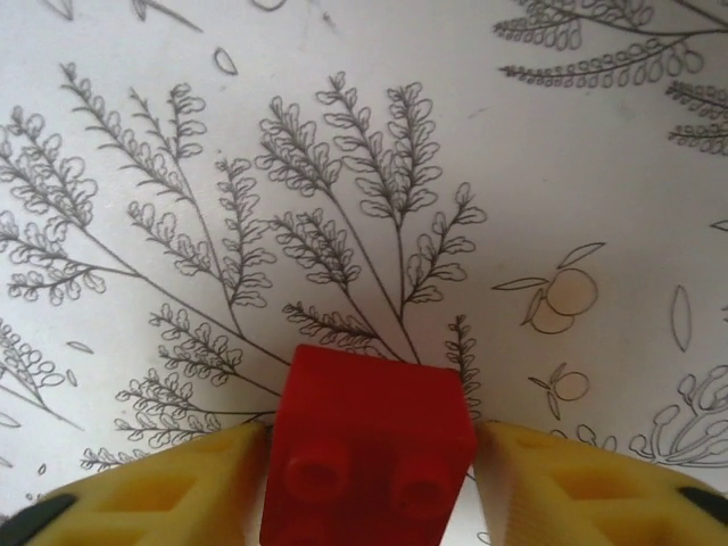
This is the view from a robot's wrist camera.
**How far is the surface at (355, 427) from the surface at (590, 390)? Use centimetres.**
~4.9 centimetres

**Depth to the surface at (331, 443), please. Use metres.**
~0.070 metres

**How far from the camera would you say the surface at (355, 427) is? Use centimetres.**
~6.9 centimetres

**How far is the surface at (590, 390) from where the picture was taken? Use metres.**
~0.086 metres

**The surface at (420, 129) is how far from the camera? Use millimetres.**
~68 millimetres

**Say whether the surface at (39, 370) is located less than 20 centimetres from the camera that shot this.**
yes

